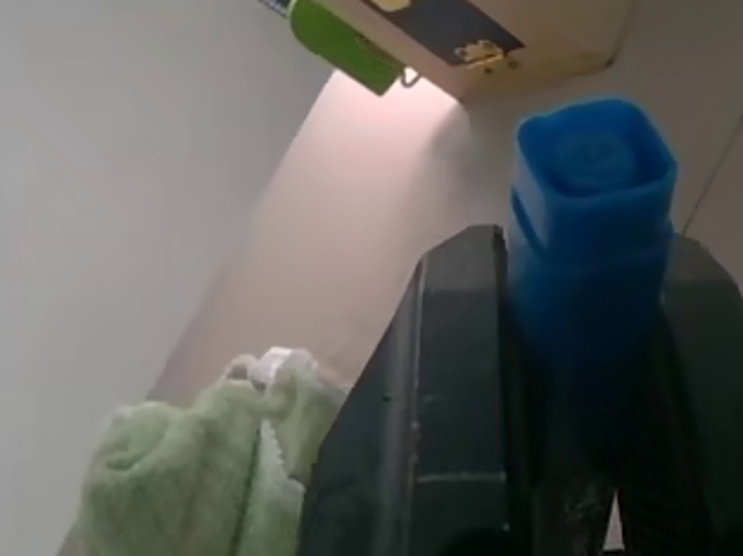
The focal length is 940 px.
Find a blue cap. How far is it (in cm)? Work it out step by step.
Position in the image: (594, 184)
Edge pixels: (584, 368), (597, 99)
Apparent span = sqrt((597 - 584)^2 + (368 - 99)^2) = 269 px
Real span: about 2.0 cm
Distance = focal length * real span / apparent span = 940 * 2.0 / 269 = 7.0 cm
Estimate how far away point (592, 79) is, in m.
0.397
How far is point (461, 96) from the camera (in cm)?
47.0
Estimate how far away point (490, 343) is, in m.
0.070
